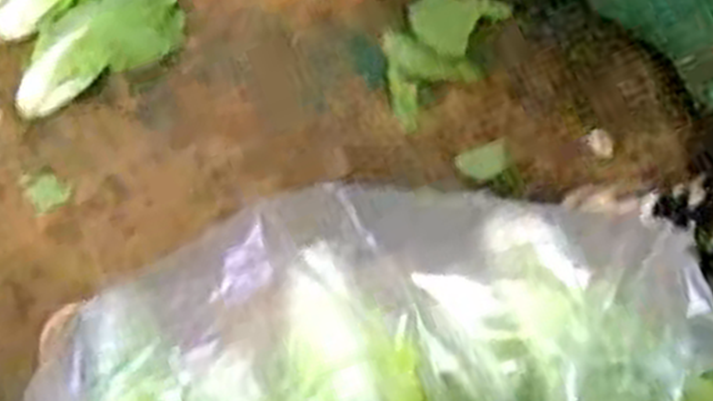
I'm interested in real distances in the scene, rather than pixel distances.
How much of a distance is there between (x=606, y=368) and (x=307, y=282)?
0.140 metres

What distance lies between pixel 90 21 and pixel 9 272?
0.275 m

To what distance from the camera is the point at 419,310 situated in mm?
522

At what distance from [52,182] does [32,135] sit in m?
0.051

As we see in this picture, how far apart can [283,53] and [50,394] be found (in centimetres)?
65.8

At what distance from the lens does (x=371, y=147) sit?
1090 millimetres

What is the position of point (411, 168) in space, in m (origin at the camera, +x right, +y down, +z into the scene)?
(0.051, -0.032, 1.096)

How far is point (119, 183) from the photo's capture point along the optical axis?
101.8 centimetres

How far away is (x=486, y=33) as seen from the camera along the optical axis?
1143mm

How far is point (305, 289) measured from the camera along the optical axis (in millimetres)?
527

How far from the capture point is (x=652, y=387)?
0.528 m

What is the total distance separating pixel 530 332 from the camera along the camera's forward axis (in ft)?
1.728

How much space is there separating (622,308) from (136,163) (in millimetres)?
593

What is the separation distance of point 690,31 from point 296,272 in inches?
26.77

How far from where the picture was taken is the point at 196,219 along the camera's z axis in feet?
3.381

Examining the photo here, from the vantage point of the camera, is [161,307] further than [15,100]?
No

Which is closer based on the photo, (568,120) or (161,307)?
(161,307)

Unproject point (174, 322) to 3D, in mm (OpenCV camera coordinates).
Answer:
(-84, 56, 506)

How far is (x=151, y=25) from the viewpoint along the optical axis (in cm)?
109.8

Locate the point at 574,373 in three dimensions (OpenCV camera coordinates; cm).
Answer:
(9.4, 7.6, 52.2)
